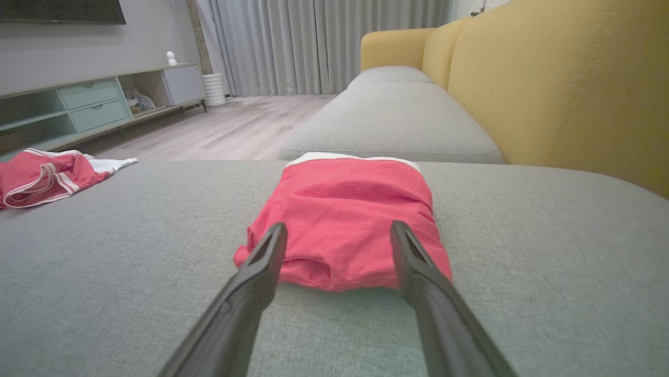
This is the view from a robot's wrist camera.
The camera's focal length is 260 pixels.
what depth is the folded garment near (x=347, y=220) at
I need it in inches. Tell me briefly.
The distance between the lens and the folded garment near (x=347, y=220) is 7.9 in.
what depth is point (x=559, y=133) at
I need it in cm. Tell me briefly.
The distance between the lens and point (x=559, y=133) is 49.4 cm.
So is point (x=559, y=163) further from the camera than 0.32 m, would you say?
yes
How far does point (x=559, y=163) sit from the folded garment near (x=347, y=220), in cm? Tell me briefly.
The distance from the folded garment near (x=347, y=220) to point (x=559, y=163) is 55.5 cm.
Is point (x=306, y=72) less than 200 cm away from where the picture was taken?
no
